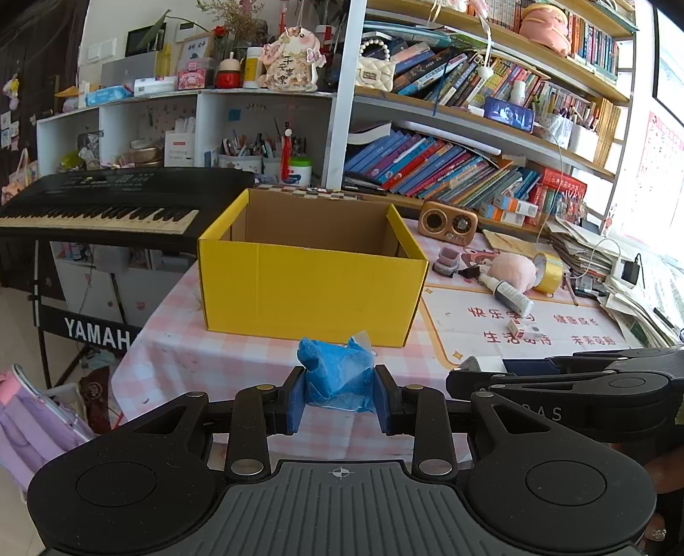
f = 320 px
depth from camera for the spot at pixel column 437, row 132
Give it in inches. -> 31.9 in from the camera.
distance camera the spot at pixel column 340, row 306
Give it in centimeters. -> Roughly 34.5 cm.
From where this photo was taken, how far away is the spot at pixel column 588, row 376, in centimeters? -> I'd say 11.2 cm.
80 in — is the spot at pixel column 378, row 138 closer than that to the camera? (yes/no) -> Yes
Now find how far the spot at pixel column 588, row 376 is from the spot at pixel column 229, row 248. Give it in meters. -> Looks like 0.309 m.
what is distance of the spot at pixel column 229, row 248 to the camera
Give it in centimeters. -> Roughly 30.8 cm from the viewpoint.
